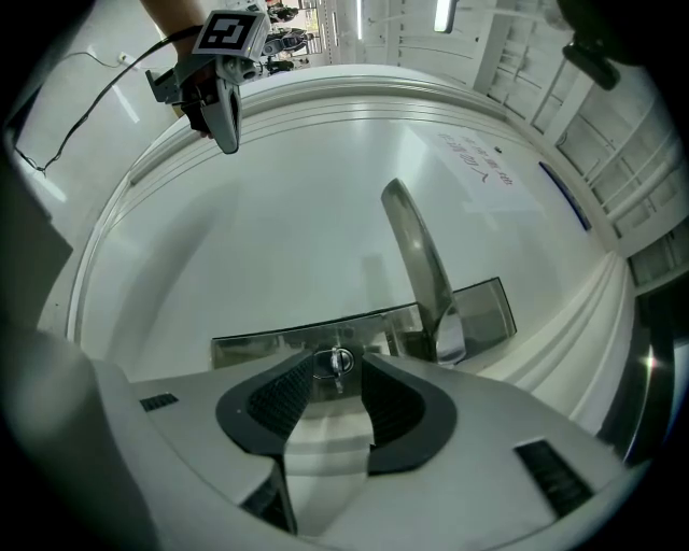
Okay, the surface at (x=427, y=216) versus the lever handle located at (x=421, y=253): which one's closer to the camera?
I'd say the lever handle located at (x=421, y=253).
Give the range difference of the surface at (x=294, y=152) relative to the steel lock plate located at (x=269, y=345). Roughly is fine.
The surface at (x=294, y=152) is 12 cm farther back.
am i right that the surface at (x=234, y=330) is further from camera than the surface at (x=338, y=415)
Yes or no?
Yes.
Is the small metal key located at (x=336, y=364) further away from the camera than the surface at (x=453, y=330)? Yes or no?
Yes.
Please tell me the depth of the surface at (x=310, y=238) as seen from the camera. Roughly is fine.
The surface at (x=310, y=238) sits about 19 cm away.
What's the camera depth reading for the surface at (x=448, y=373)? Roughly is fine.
It's about 6 cm away.
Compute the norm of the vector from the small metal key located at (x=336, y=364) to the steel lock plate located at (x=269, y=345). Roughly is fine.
roughly 7 cm
